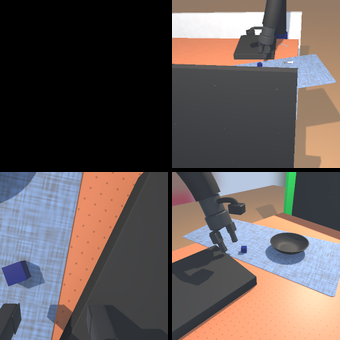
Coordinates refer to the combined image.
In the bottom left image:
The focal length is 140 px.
Q: What vertical jog, in the gripper's frame, puts the fingertips in line with the cube located at 16,272?
A: I'd say 22 mm up.
Q: How far is the fingertip position from the box located at 156,264?
A: My estimate: 101 mm.
Q: Tell me the sideways distance I'd have to cover to line up with the cube located at 16,272.
A: Probably 38 mm left.
Q: How much does the wrist need to advance for the fingertips to be even with the cube located at 16,272?
A: About 29 mm, forward only.
